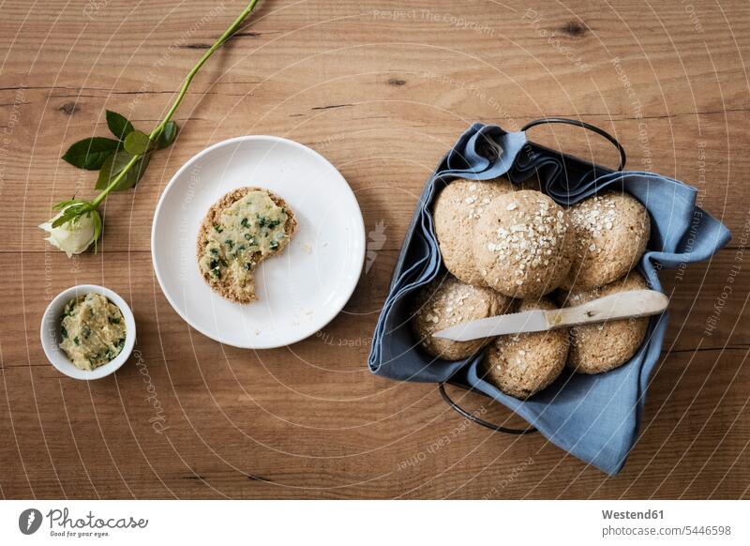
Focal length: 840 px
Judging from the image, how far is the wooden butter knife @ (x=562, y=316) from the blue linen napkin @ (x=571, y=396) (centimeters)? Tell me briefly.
Estimated: 7.8 cm.

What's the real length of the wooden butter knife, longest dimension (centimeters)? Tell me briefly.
20.6 cm or so.

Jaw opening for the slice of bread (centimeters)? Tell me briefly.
About 10.9 cm across.

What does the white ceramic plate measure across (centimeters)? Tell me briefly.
20.5 cm, roughly.

